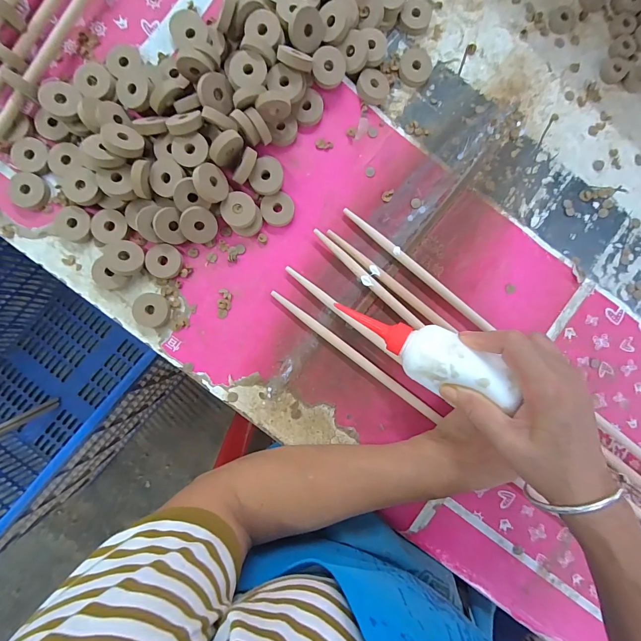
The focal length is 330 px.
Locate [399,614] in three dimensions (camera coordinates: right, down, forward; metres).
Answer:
(0.052, 0.196, 0.219)

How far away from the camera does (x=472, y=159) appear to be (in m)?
0.37

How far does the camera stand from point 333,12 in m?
0.33

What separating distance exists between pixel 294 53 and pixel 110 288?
0.30 m

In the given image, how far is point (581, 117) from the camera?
37.9 centimetres

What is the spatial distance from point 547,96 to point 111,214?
1.634ft

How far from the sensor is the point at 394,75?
363 mm

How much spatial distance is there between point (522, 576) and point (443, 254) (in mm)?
364

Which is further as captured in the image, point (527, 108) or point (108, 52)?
point (527, 108)

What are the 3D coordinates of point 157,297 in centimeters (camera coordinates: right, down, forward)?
(-16.8, -2.4, 33.8)

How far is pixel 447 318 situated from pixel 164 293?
0.30m

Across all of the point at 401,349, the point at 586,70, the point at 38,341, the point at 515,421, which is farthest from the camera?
the point at 38,341

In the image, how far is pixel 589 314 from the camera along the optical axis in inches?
14.70

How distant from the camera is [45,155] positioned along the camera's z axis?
0.33 metres

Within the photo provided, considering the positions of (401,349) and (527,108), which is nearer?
(401,349)

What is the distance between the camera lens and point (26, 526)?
0.70 m

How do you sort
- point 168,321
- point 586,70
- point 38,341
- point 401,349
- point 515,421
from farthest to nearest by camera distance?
point 38,341
point 586,70
point 168,321
point 401,349
point 515,421

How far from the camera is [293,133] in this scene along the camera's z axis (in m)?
0.35

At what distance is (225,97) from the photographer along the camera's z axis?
32.7 cm

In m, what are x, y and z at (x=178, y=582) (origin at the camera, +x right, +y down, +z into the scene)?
(-0.083, 0.153, 0.192)

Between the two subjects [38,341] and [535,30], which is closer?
[535,30]

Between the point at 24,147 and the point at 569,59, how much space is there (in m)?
0.60

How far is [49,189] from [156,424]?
32.04 inches
